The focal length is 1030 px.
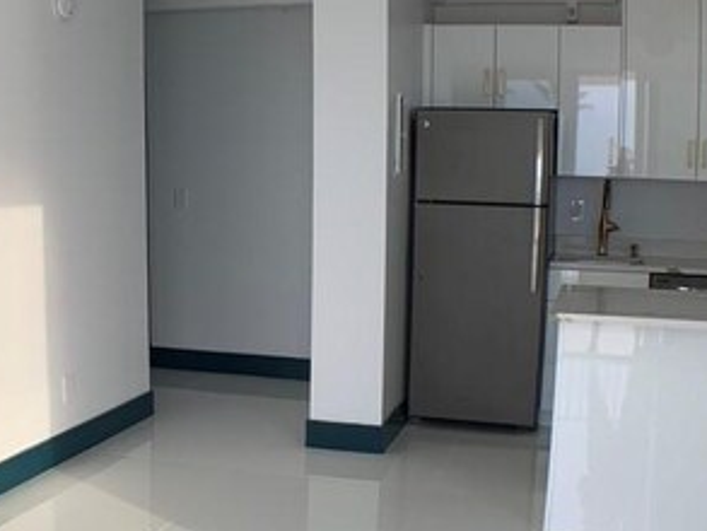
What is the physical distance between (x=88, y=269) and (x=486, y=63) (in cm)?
242

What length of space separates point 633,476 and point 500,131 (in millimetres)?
2015

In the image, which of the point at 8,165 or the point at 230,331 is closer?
the point at 8,165

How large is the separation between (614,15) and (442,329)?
212 centimetres

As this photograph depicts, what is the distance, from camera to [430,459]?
5012 millimetres

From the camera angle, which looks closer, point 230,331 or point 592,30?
point 592,30

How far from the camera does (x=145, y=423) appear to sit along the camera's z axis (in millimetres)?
5528

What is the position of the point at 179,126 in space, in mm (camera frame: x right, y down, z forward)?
(-1133, -894, 6739)

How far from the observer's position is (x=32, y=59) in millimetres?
4470

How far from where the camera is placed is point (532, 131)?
5.27 metres

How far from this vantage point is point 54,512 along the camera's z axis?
4140mm

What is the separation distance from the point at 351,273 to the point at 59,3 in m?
1.80

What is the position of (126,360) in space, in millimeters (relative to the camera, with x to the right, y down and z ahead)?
(-1198, 504, 5368)

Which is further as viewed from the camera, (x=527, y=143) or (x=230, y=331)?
(x=230, y=331)

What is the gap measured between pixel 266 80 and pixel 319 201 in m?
1.79

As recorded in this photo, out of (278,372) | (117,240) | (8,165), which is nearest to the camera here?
(8,165)

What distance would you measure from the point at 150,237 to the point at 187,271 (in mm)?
338

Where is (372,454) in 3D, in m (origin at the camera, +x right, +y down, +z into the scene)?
(0.09, 0.94, 5.06)

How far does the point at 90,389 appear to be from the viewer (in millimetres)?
5011

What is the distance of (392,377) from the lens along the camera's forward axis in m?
5.28

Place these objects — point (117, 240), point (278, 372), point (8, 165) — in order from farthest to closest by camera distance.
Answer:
point (278, 372), point (117, 240), point (8, 165)

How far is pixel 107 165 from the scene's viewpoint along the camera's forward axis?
16.7ft

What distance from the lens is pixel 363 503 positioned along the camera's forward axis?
4362 millimetres
